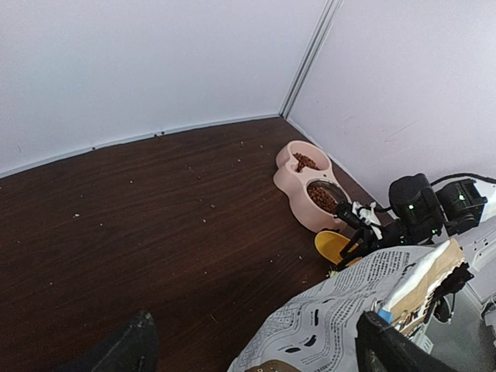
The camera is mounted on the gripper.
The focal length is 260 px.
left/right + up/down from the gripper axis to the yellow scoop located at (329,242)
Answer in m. right by 0.148 meters, down by 0.212 meters
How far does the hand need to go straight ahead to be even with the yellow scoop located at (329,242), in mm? 363 millimeters
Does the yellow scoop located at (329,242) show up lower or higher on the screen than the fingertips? higher
